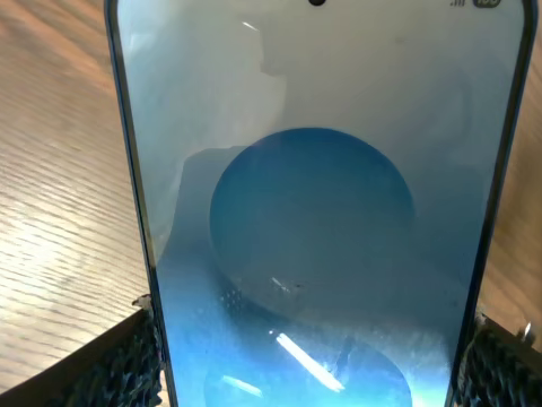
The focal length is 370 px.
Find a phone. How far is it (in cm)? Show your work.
Location: (320, 111)
Edges: (137, 203), (496, 203)
Span in pixels = 496 - 137 = 359 px
Physical span: about 7.6 cm
Distance from the camera = focal length * physical span / span in pixels = 370 * 7.6 / 359 = 7.8 cm
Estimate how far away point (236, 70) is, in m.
0.07
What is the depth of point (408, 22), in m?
0.07
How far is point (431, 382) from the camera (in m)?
0.09
